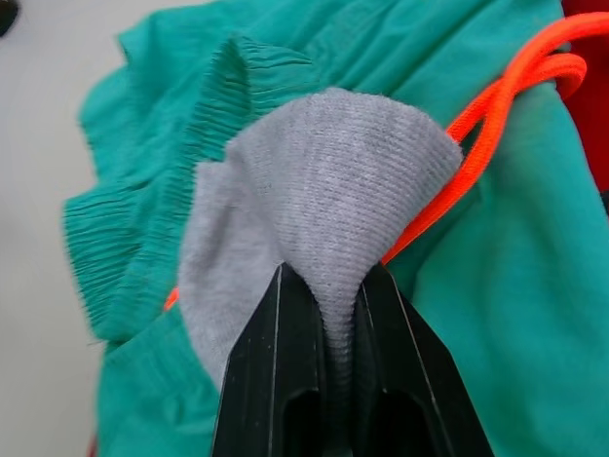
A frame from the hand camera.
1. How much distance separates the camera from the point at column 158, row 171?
15.8 centimetres
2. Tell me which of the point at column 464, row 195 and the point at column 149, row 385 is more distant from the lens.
the point at column 149, row 385
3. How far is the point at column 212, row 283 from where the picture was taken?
11.5 centimetres
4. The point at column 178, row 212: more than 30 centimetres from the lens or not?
no
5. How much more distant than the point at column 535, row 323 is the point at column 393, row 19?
3.9 centimetres
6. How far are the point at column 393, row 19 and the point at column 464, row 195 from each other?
6.6 centimetres
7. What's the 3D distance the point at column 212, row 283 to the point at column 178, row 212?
4.3 centimetres
